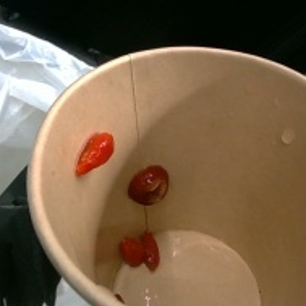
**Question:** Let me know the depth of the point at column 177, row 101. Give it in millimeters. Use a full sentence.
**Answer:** The distance from the camera to the point at column 177, row 101 is 102 millimeters.

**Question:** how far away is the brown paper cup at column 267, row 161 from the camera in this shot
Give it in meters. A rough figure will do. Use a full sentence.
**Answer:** The z-distance from the camera to the brown paper cup at column 267, row 161 is 0.10 meters.

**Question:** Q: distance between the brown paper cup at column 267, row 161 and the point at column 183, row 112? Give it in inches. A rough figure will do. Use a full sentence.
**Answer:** In the real scene, the brown paper cup at column 267, row 161 and the point at column 183, row 112 are separated by 1 inch, point to point.

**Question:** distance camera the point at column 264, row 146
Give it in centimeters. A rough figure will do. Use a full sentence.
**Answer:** The camera is separated from the point at column 264, row 146 by 10 centimeters.

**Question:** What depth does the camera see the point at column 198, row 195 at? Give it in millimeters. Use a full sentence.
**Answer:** The depth of the point at column 198, row 195 is 134 millimeters.

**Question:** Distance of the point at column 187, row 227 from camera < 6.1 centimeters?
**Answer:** no

